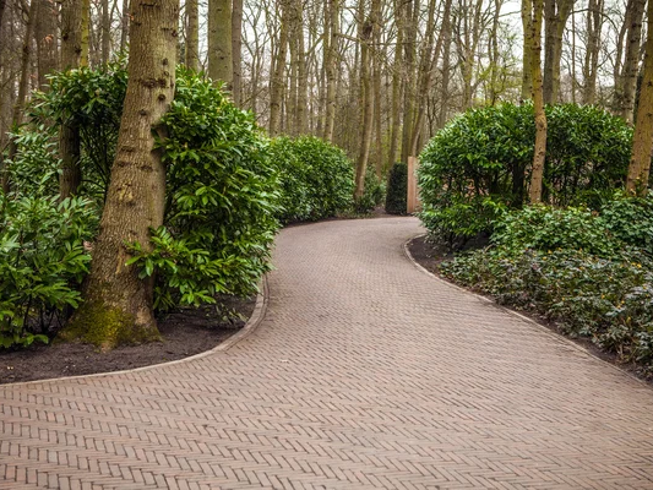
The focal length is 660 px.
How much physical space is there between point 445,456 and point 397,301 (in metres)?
6.05

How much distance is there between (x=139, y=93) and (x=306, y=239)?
35.9ft

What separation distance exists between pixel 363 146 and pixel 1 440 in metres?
23.4

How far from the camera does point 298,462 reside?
501cm

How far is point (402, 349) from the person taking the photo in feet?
27.9

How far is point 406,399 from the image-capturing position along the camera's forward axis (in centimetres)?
664

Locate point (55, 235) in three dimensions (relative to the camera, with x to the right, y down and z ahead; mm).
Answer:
(-3191, -108, 7796)

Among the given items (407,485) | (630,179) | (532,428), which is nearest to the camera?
(407,485)

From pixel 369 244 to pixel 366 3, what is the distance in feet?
50.3

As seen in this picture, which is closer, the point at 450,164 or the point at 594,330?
the point at 594,330

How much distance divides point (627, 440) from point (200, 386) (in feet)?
13.4

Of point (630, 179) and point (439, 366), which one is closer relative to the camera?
point (439, 366)

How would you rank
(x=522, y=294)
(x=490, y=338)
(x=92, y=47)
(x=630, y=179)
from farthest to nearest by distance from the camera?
(x=92, y=47) → (x=630, y=179) → (x=522, y=294) → (x=490, y=338)

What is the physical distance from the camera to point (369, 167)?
33.7m

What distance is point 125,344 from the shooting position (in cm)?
800

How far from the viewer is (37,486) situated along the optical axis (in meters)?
4.39

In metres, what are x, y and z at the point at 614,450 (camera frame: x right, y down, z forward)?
(2.48, 1.77, 5.74)

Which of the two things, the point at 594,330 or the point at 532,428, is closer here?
the point at 532,428

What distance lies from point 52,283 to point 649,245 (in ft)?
38.0

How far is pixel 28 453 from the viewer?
486 centimetres

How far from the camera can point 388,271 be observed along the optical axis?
14.3 m

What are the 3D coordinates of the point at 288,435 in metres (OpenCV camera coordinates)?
(-0.32, 1.59, 5.53)

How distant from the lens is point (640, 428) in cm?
638
